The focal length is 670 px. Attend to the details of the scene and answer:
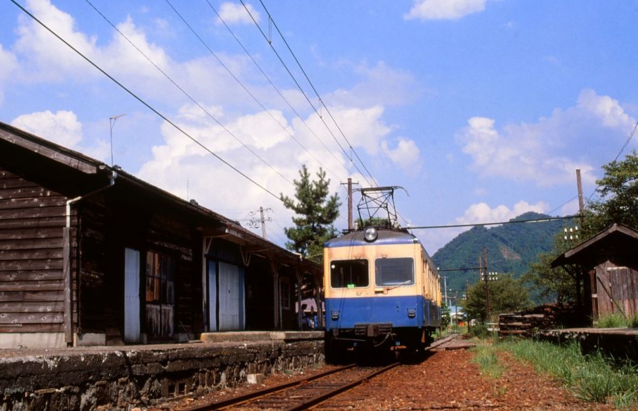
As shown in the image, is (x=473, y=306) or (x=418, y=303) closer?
(x=418, y=303)

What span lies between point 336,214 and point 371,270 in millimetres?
26671

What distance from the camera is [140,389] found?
25.5ft

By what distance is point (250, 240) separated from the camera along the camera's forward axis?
16.5m

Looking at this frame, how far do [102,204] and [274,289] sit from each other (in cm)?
943

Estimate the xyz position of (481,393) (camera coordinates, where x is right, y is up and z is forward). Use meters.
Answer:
(1.98, -2.29, 8.20)

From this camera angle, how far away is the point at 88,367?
6.85 m

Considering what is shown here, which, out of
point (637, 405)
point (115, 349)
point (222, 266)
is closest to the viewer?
point (637, 405)

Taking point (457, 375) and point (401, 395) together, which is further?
point (457, 375)

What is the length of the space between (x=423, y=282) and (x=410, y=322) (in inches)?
40.9

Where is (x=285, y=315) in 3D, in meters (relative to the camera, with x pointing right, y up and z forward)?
(-1.16, -3.83, 23.53)

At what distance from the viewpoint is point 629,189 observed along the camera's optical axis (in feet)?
115

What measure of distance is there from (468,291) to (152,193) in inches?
2349

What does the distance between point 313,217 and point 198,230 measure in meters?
25.2

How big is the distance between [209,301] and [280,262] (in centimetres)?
542

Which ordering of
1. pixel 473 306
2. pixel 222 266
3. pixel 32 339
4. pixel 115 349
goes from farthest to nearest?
pixel 473 306 > pixel 222 266 > pixel 32 339 > pixel 115 349

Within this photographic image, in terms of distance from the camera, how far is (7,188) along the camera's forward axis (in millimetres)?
11526

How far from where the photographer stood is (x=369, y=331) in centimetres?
1391

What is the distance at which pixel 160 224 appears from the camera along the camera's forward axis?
13.7m

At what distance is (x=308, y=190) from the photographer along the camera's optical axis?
41173 mm

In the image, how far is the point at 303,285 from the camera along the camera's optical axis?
99.5ft

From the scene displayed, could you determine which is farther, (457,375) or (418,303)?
(418,303)

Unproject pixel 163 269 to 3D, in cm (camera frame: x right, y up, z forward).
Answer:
(-318, -131, 1387)
